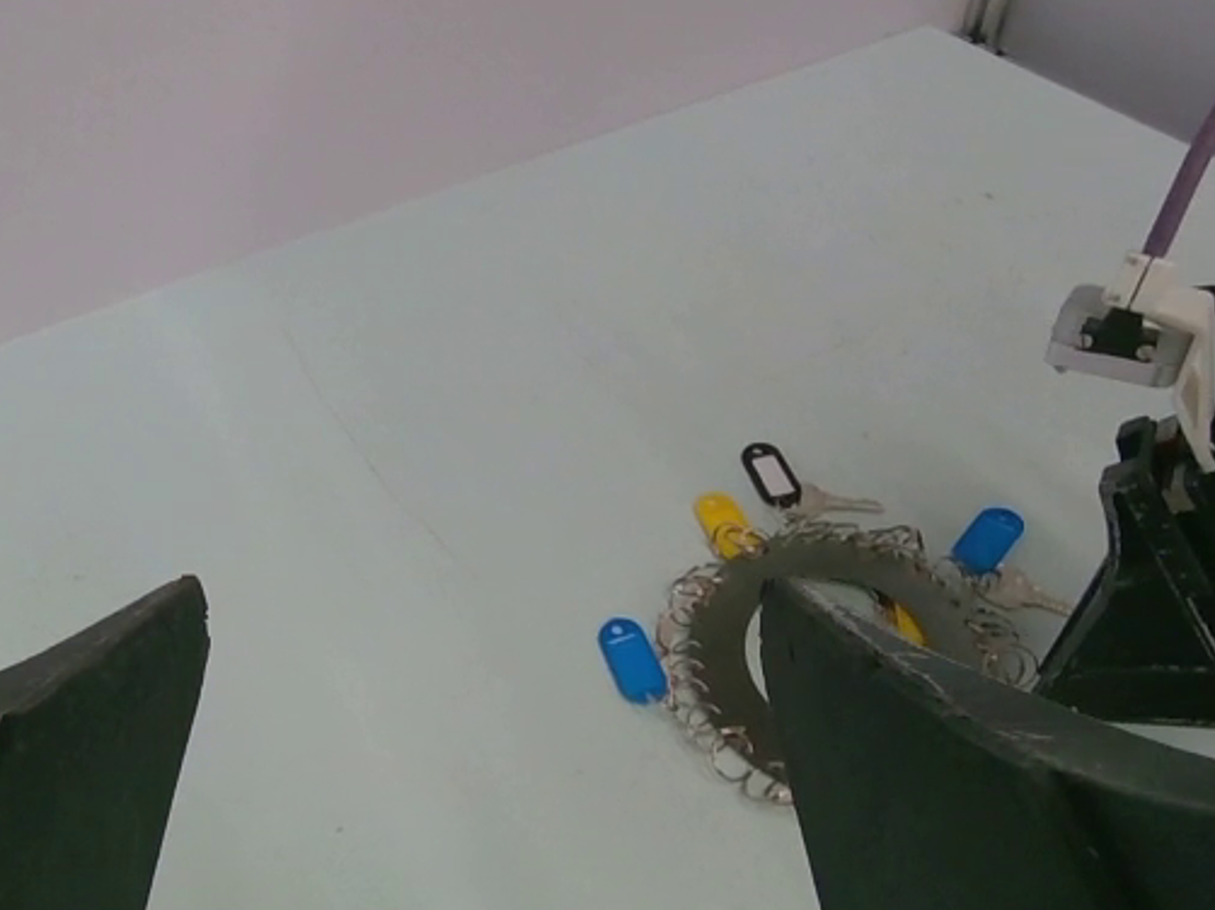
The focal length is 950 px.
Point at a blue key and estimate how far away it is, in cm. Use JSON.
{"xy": [635, 664], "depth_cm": 45.2}
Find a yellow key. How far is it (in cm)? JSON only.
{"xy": [732, 536], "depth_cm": 50.4}
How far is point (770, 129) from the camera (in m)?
0.775
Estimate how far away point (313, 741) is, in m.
0.443
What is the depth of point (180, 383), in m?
0.622
